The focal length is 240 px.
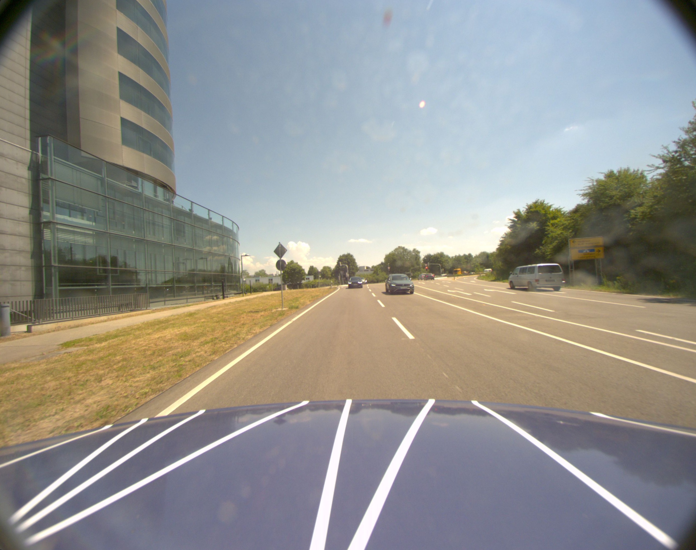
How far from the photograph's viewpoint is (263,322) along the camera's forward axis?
31.5ft

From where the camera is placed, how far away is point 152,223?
713 inches

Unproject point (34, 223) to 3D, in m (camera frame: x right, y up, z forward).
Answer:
(-15.36, 2.65, 11.93)

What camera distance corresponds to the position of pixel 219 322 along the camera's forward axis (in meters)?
10.3

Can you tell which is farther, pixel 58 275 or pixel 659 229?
pixel 659 229

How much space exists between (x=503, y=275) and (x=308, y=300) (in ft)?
120

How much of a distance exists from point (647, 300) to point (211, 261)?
101ft

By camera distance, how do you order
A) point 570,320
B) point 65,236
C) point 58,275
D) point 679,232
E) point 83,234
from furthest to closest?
1. point 679,232
2. point 83,234
3. point 65,236
4. point 58,275
5. point 570,320

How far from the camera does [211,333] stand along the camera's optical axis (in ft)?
26.6

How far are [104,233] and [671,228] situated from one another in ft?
119

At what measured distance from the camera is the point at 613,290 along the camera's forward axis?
15.1 meters

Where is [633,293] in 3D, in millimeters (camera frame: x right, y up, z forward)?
(15874, -900, 13653)

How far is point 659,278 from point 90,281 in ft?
119

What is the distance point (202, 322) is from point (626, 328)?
14.5 metres

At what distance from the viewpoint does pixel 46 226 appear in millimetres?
12126

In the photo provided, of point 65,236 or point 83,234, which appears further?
point 83,234

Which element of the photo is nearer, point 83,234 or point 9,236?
point 9,236

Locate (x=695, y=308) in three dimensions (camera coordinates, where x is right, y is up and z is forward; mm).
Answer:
(3094, -273, 2188)

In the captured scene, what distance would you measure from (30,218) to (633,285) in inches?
1367

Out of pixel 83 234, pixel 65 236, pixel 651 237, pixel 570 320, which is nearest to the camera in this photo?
pixel 570 320

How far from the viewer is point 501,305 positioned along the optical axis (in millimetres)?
11240

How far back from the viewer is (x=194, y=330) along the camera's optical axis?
8995 millimetres

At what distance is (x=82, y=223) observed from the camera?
14.0 m
